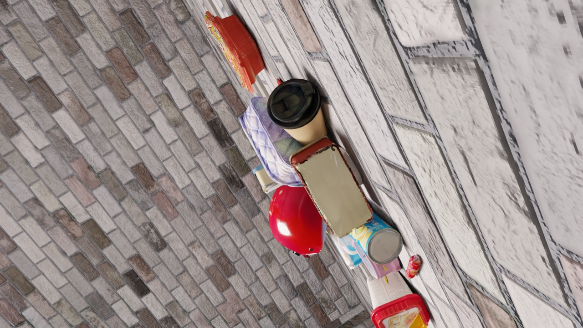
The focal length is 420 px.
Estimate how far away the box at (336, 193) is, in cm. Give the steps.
Edges: (309, 144), (357, 227)
True size across the view ~ 17.1 cm
Apparent size = sqrt((357 - 309)**2 + (227 - 144)**2) = 96 px
Distance from the camera = focal length * true size / apparent size = 420 * 17.1 / 96 = 74.8 cm
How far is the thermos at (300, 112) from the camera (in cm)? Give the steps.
Edges: (302, 79), (303, 145)
True size across the view ~ 11.7 cm
Apparent size = sqrt((303 - 302)**2 + (145 - 79)**2) = 66 px
Distance from the camera = focal length * true size / apparent size = 420 * 11.7 / 66 = 74.5 cm
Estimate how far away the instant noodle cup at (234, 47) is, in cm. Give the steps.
Edges: (206, 11), (253, 91)
True size across the view ~ 23.4 cm
Apparent size = sqrt((253 - 206)**2 + (91 - 11)**2) = 93 px
Distance from the camera = focal length * true size / apparent size = 420 * 23.4 / 93 = 105.7 cm
